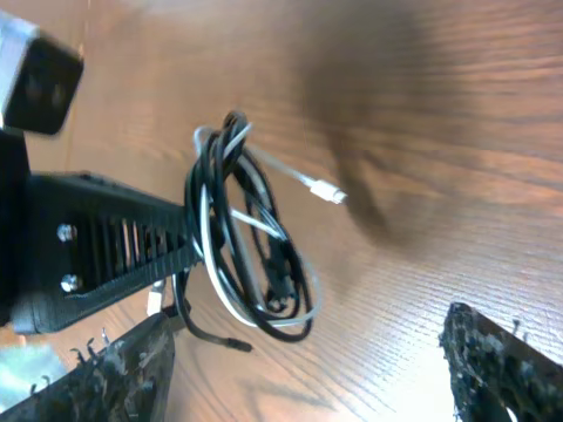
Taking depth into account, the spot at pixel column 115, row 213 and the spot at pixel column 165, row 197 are 15 inches apart.
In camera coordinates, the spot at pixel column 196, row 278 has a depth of 18 inches.
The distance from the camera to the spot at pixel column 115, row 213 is 6 inches.
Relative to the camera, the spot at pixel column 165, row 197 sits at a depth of 21 inches.
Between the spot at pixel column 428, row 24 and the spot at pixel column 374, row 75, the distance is 2 inches.
